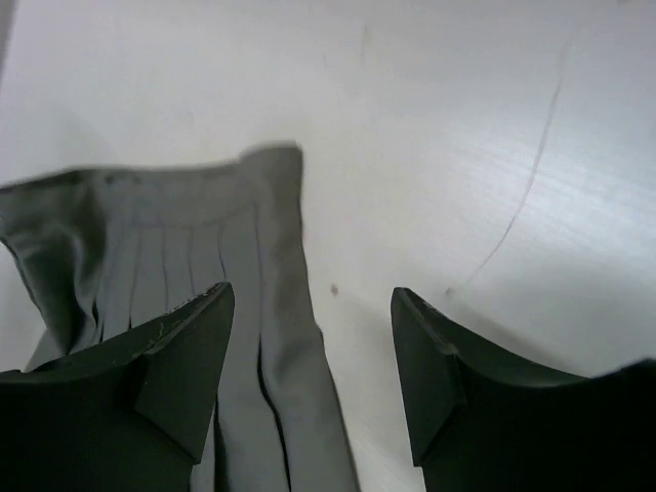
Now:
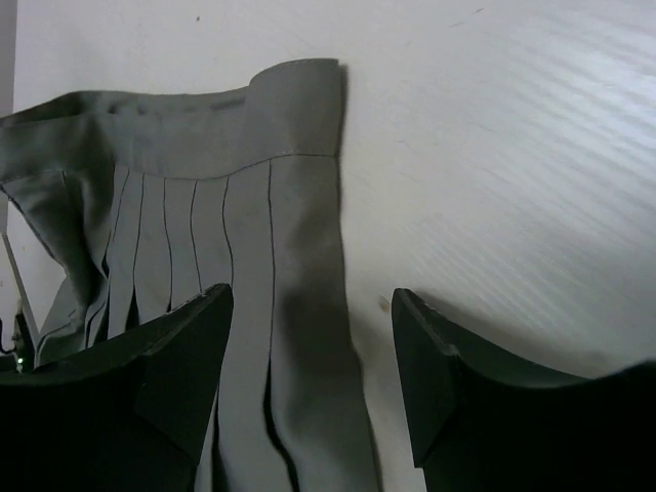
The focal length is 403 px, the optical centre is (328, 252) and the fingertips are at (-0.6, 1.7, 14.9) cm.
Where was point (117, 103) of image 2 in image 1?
[113, 175]
